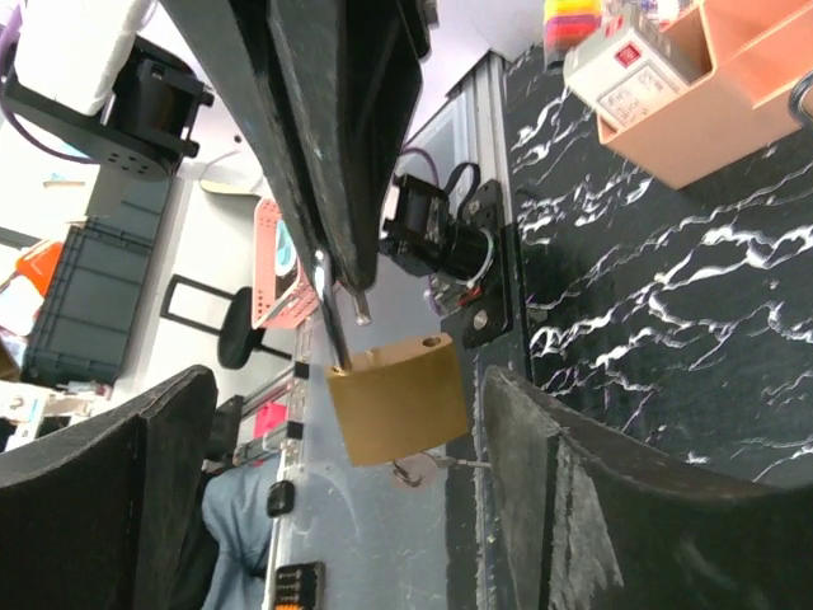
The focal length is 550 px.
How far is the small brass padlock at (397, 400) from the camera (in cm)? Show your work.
Real size: about 3.5 cm
Edges: (338, 418), (461, 381)
Apparent size = sqrt((461 - 338)^2 + (418 - 381)^2) = 128 px
Depth = focal length * real size / apparent size = 550 * 3.5 / 128 = 15.0 cm
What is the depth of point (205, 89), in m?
0.44
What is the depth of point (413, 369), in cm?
14.4
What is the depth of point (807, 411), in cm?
31.7
